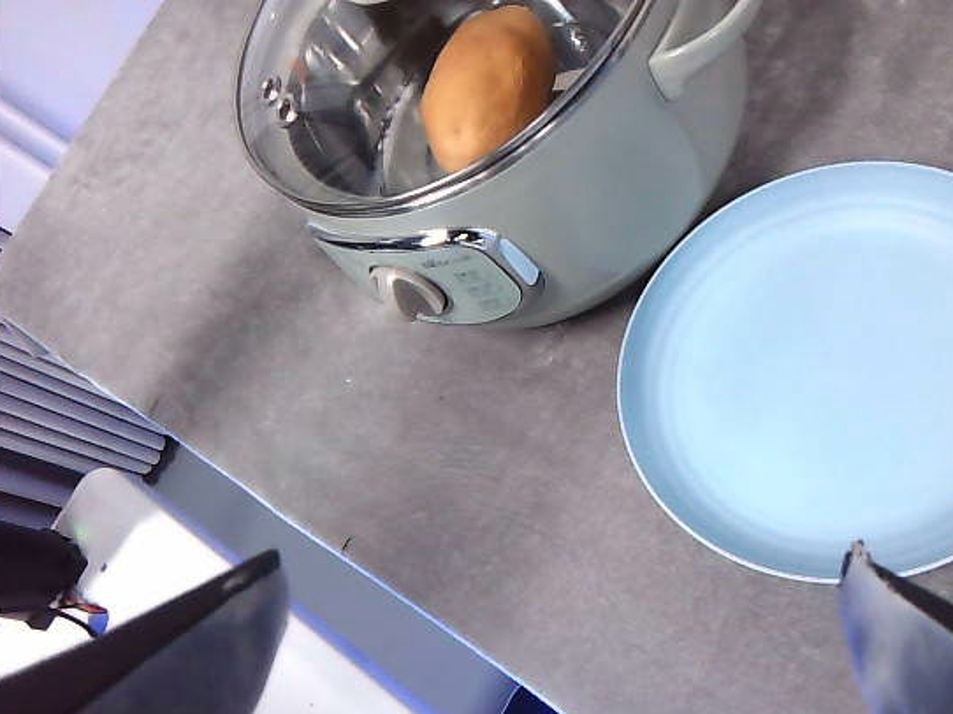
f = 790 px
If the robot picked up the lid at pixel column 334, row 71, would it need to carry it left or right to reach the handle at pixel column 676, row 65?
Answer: right
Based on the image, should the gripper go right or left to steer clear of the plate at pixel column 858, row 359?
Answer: left
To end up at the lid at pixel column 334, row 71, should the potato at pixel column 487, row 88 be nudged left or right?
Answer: left
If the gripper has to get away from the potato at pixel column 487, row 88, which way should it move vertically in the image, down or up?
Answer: down
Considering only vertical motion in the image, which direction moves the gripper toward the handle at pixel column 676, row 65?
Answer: up
